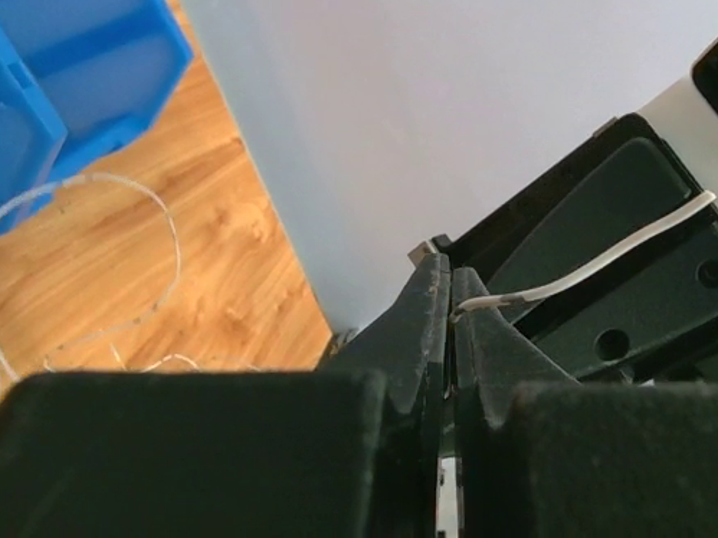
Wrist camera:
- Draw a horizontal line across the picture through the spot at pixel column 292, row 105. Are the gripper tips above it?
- No
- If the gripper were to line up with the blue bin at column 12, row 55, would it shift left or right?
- Left
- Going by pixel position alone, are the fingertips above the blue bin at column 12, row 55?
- No
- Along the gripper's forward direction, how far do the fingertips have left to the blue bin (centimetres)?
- 14.2 cm
